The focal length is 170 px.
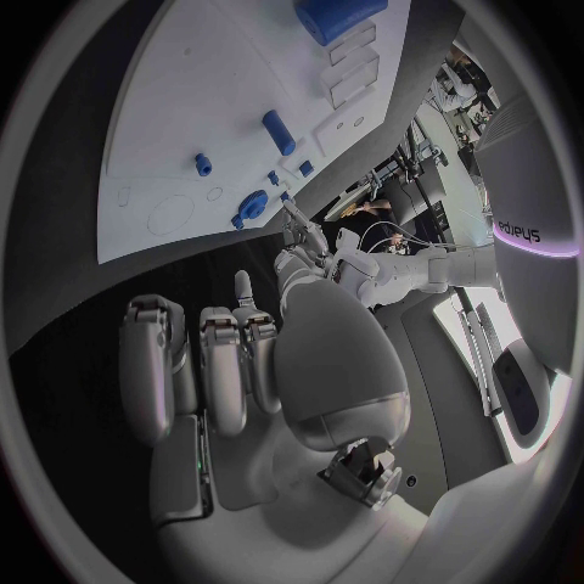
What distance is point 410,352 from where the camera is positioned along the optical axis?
1.51 m

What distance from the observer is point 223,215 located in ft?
0.85

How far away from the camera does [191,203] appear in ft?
0.58

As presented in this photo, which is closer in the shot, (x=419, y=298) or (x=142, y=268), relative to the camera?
(x=142, y=268)

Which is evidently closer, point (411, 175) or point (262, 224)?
point (262, 224)

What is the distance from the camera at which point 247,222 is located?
35.5 centimetres

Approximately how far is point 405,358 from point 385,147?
1.77 metres

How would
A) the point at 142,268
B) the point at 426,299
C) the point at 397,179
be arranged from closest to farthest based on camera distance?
the point at 142,268 → the point at 397,179 → the point at 426,299

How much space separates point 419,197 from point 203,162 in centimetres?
174.6

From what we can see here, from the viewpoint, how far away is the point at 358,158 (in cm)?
42.2

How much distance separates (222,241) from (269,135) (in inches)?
9.93

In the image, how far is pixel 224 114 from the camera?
0.09m

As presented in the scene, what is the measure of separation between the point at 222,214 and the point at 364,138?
0.37m

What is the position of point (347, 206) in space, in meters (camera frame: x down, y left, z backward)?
(-0.849, -0.732, -1.851)

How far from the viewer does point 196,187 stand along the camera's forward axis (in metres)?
0.16

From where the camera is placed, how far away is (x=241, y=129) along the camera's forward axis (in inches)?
4.70

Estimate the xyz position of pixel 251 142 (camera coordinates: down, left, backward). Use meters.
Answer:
(-0.128, 0.040, -0.145)

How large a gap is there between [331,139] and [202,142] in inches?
8.87

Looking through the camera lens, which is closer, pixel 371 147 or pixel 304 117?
pixel 304 117

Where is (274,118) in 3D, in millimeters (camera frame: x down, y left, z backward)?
(-129, 13, -119)

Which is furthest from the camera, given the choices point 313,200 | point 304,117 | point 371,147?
point 313,200

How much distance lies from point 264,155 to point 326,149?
0.472 feet

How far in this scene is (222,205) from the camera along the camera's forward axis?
229mm
